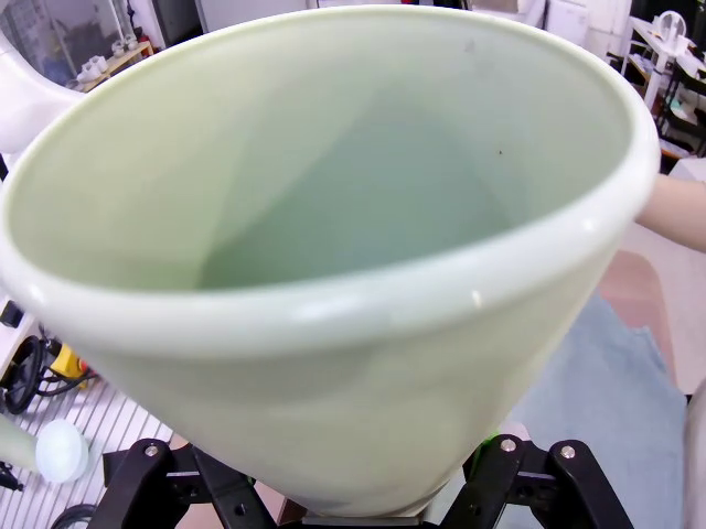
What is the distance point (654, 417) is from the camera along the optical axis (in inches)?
14.00

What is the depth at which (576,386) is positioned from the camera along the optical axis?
0.39 metres

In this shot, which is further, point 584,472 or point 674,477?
point 674,477

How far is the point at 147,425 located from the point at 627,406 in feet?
2.24

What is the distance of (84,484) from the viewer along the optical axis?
0.49 m

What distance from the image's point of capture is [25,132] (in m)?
0.32

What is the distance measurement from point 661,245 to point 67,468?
2283mm

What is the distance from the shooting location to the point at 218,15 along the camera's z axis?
3.29 m

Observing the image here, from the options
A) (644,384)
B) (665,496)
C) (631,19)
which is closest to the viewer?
(665,496)

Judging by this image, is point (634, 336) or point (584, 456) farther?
point (634, 336)

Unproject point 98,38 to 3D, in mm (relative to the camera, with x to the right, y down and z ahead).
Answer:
(-1974, -1792, 2202)

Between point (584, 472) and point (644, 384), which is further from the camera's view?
point (644, 384)

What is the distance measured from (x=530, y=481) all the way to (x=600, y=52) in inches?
153.68

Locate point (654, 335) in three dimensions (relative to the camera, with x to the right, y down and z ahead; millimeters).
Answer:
(387, 81, 419)

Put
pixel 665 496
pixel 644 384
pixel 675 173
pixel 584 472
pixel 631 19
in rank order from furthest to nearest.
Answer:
pixel 631 19
pixel 675 173
pixel 644 384
pixel 665 496
pixel 584 472

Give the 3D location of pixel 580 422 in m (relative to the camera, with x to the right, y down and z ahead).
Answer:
(0.240, 0.161, 0.367)

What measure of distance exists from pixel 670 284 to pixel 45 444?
215.4cm

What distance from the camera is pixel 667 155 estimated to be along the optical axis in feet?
6.14

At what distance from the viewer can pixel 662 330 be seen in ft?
1.39

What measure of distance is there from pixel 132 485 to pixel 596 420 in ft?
1.46

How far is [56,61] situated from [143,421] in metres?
2.83

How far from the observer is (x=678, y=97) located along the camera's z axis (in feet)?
5.44

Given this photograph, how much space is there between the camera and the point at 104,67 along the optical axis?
2.10m
